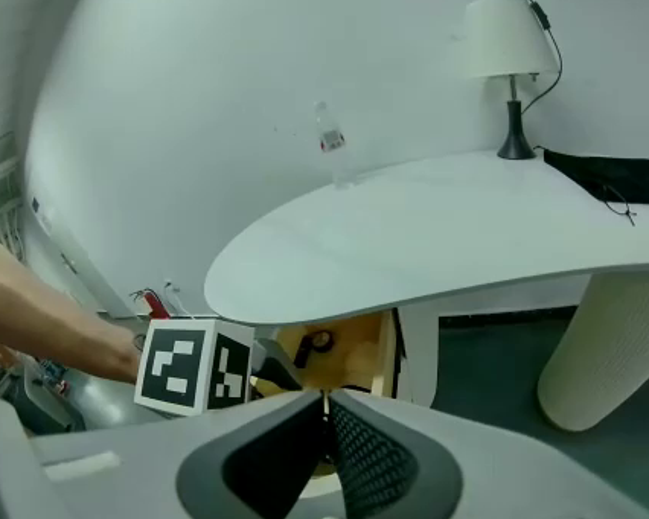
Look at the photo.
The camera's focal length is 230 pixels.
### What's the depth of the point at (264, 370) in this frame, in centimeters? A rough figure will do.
The point at (264, 370) sits about 25 cm away.

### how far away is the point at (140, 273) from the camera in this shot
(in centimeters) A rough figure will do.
That's 154 cm.

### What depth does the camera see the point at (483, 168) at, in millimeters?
About 452 mm.

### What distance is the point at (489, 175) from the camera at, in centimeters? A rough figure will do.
41 cm from the camera.

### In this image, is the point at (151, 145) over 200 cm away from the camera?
No

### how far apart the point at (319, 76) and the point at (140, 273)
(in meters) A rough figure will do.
Straight line: 1.81 m.

